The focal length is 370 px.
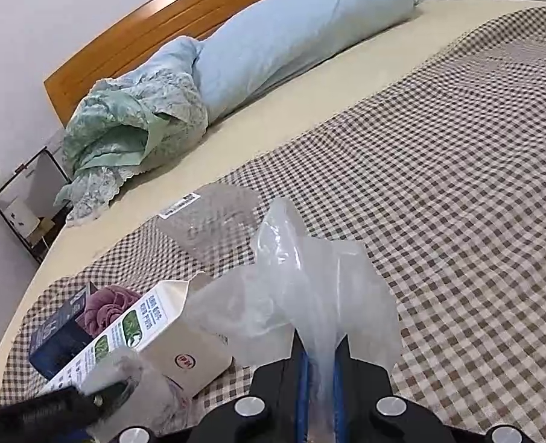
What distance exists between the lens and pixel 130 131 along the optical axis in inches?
39.31

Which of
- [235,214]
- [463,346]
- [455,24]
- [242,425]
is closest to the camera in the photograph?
[242,425]

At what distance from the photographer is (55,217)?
5.708 feet

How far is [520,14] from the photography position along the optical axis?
57.9cm

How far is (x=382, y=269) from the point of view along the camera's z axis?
0.31 metres

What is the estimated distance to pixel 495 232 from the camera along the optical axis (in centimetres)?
27.7

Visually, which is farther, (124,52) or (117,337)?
(124,52)

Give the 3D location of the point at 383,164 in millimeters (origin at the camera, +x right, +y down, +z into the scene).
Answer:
(139, -73, 455)

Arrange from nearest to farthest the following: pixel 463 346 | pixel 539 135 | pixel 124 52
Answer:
1. pixel 463 346
2. pixel 539 135
3. pixel 124 52

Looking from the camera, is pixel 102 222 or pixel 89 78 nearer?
pixel 102 222

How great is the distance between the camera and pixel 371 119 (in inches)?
22.40

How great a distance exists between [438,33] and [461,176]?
27.98 inches

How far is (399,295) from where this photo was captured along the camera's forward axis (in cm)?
28.3

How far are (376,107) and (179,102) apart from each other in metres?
0.61

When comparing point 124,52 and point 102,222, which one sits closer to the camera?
point 102,222

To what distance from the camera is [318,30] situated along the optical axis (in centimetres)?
108.7

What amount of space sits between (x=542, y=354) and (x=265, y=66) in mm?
1115

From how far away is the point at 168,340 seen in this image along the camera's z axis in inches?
11.12

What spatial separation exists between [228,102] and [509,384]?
3.623ft

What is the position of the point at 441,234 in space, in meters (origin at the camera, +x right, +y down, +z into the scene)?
(0.151, 0.010, 0.312)

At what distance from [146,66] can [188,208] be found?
77.2 centimetres

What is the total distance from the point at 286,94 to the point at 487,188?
777mm

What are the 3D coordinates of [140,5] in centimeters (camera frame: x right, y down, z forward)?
(-70.2, -109.0, 156.9)
